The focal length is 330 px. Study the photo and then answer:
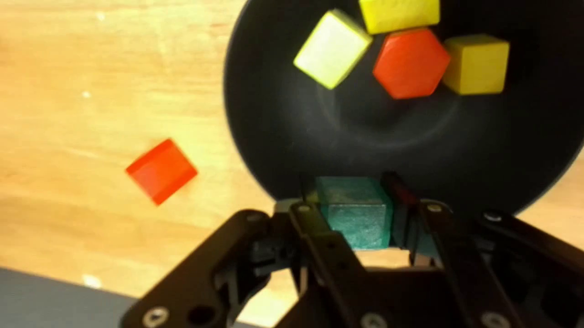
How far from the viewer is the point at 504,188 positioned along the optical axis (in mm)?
181

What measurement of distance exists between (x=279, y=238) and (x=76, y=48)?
25.3 cm

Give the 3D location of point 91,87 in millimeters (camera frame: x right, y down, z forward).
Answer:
(-169, -66, 281)

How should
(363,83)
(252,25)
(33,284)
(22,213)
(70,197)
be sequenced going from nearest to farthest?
(252,25), (363,83), (70,197), (22,213), (33,284)

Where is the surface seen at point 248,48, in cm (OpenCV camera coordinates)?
(-2.3, -6.0, 17.3)

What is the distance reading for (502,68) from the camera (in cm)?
17.0

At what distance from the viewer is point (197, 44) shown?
0.238m

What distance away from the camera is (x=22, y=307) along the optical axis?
464 mm

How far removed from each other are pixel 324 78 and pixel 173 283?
0.141 metres

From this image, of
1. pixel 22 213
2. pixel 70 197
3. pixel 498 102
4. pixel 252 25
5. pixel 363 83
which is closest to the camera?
pixel 252 25

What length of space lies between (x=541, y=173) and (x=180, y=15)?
23.6 cm

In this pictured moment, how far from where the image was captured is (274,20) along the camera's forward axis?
0.177 meters

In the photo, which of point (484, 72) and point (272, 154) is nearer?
point (484, 72)

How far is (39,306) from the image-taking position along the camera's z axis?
18.40 inches

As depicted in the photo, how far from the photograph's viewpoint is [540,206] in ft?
0.778

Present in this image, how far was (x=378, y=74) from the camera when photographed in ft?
0.610

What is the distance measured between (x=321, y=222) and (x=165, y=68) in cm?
19.8

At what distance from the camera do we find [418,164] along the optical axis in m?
0.224

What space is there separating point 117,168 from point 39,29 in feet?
0.424

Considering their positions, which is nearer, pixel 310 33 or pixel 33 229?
pixel 310 33

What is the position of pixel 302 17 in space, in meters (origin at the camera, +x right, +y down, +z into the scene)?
(0.005, -0.084, 0.190)

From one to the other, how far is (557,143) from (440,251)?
0.114 metres
